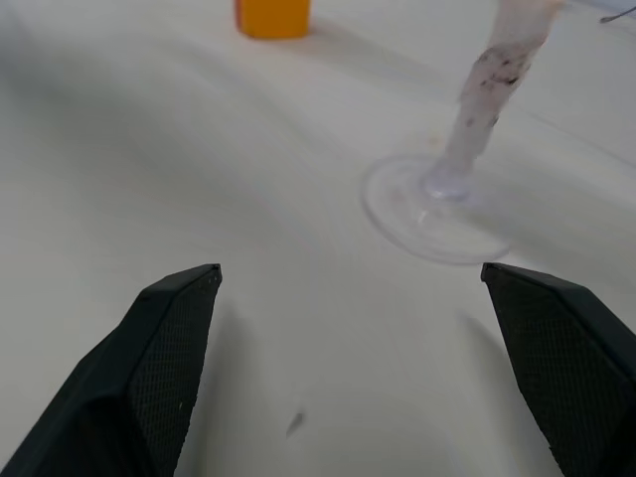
> Depth reading at pixel (200, 79), in mm?
239
> What's the depth of pixel (519, 381) in this frame, in mm?
85
> Determine whether pixel (565, 356) or pixel (486, 442) is closer to the camera.
pixel (565, 356)
